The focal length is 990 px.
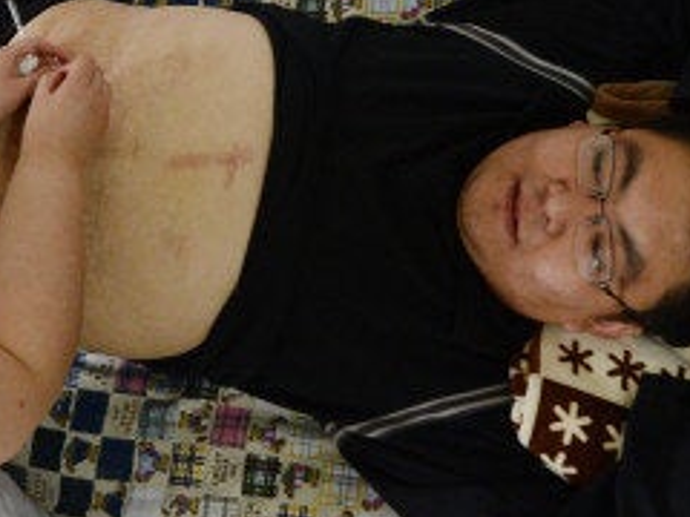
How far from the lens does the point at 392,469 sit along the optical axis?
129 cm

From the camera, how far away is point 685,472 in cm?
114

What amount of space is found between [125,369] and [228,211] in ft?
1.23

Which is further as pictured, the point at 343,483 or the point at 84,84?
the point at 343,483

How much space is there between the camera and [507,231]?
4.03ft

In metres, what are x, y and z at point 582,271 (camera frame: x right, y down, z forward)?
(0.26, 0.01, 1.17)

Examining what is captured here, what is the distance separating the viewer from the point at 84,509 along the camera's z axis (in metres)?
1.41

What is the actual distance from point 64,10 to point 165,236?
38 cm

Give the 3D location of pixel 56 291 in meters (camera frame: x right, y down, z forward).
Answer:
(-0.27, 0.03, 0.89)

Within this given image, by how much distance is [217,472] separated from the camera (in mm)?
1416

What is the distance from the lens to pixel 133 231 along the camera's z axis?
1.24 meters

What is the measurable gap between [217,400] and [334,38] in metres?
0.55

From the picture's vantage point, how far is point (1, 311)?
0.86 m

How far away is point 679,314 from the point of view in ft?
3.82

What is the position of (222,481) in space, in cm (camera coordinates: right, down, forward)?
(-18, 32, 141)

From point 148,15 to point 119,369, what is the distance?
1.73 ft

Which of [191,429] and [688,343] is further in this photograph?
[191,429]

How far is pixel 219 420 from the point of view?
4.76 ft

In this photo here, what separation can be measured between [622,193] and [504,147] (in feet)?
0.59
